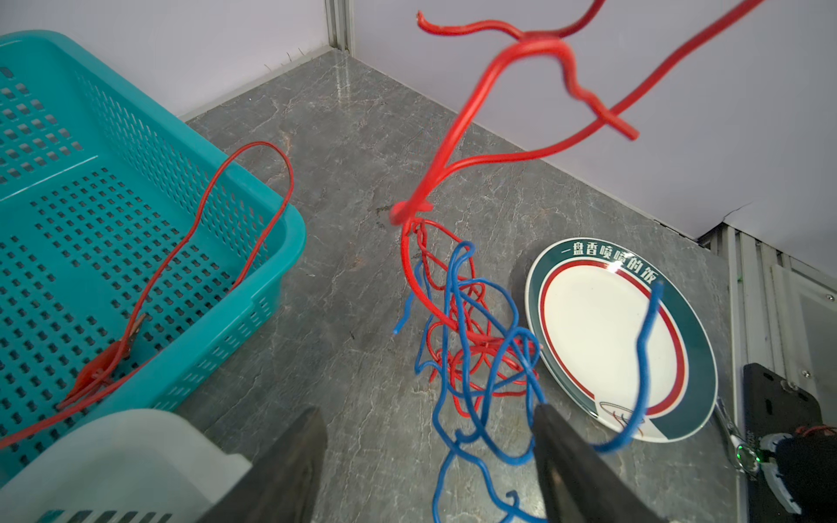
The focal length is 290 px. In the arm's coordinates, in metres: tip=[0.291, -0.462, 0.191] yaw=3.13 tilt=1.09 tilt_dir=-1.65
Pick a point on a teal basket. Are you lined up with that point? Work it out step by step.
Teal basket: pixel (293, 234)
Going straight down, the gripper lands at: (392, 460)
Gap right in the image: about -0.079 m
Gap up in the image: about 0.115 m
Image right, in the arm's axes = (cos(yaw), sin(yaw)) = (cos(3.13), sin(3.13)) = (-1.000, 0.012)
Image up, in the arm's axes = (-sin(yaw), cos(yaw)) = (-0.012, -1.000)
Move = gap right * image right + gap up * image up = -0.079 * (-1.000, 0.012) + 0.115 * (-0.012, -1.000) = (0.078, -0.116) m
Goal = tip + move = (0.291, -0.462) + (0.078, -0.116) = (0.369, -0.578) m
Distance to move = sqrt(0.078^2 + (-0.116)^2) = 0.140 m
Lined up (within 0.02 m)? 0.140 >= 0.02, so no
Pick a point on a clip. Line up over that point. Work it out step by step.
Clip: pixel (103, 362)
Going straight down, the gripper lands at: (392, 460)
Gap right in the image: about -0.219 m
Gap up in the image: about 0.055 m
Image right, in the arm's axes = (cos(yaw), sin(yaw)) = (cos(3.13), sin(3.13)) = (-1.000, 0.012)
Image up, in the arm's axes = (-sin(yaw), cos(yaw)) = (-0.012, -1.000)
Move = gap right * image right + gap up * image up = -0.219 * (-1.000, 0.012) + 0.055 * (-0.012, -1.000) = (0.218, -0.058) m
Goal = tip + move = (0.291, -0.462) + (0.218, -0.058) = (0.509, -0.520) m
Distance to move = sqrt(0.218^2 + (-0.058)^2) = 0.226 m
Lined up before the move (within 0.02 m)? 0.226 >= 0.02, so no
